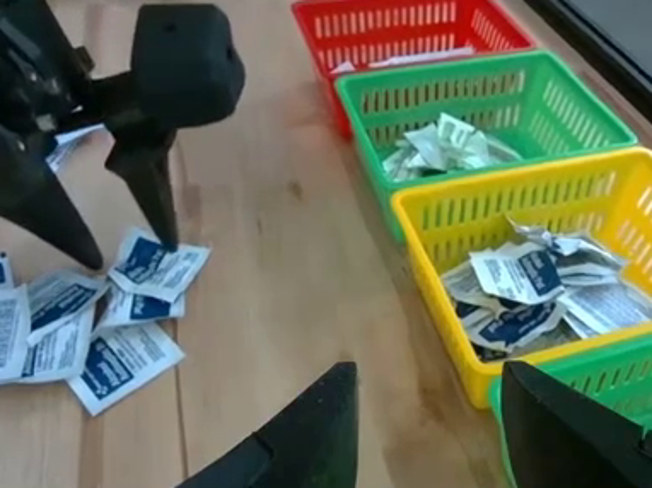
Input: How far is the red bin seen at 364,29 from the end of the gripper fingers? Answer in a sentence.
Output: The gap from the gripper tips to the red bin seen at 364,29 is around 40.7 cm.
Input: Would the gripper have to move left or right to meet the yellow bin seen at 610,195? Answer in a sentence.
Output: The lateral correction needed for the yellow bin seen at 610,195 is to the right.
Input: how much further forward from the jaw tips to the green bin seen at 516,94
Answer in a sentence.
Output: The along-axis distance from the fingertips to the green bin seen at 516,94 works out to 32.1 cm.
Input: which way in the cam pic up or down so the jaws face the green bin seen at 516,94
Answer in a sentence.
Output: To face the green bin seen at 516,94 head-on, the arm should shift in its camera frame up.
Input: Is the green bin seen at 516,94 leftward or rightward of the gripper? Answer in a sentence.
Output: To center on the green bin seen at 516,94, the arm must translate right.
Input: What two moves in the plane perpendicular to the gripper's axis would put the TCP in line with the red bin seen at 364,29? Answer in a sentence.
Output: The alignment correction needed for the red bin seen at 364,29 in the gripper's frame is 3.2 cm left and 10.2 cm up.
